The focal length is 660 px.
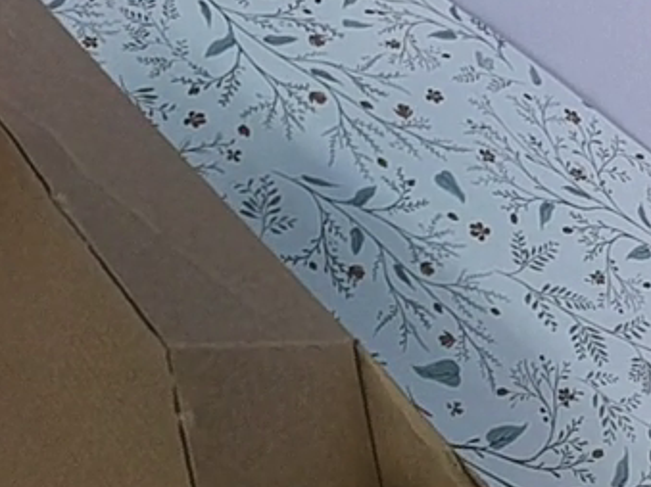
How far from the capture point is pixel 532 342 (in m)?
0.452

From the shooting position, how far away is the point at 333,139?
514mm

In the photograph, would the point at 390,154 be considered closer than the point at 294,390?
No

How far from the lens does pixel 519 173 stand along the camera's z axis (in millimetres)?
539

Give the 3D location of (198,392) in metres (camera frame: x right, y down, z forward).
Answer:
(-0.021, 0.025, 0.107)

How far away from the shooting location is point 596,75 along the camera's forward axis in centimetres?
59.7

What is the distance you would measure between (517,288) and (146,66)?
13.61 inches

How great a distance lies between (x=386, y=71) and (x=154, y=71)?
204 mm

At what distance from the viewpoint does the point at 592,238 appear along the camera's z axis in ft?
1.699

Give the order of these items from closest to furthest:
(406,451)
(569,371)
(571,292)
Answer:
(406,451)
(569,371)
(571,292)

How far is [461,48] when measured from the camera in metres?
0.614

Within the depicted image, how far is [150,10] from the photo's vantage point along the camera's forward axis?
0.555 m

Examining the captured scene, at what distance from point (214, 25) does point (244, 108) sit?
0.104 meters

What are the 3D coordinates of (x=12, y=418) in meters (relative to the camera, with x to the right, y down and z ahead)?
(-0.125, 0.071, 0.235)

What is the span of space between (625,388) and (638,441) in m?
0.043

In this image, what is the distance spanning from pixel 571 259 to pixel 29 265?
0.410 m

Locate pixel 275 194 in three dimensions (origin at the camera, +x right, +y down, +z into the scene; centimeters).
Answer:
(-3.6, -3.5, 47.4)

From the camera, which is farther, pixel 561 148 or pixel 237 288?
pixel 561 148

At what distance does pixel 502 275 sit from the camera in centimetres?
47.9

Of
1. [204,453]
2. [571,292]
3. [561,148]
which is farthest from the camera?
[561,148]

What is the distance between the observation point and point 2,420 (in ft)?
0.784

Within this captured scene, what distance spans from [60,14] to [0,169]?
1.169 feet

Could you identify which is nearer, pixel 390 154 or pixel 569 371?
pixel 569 371
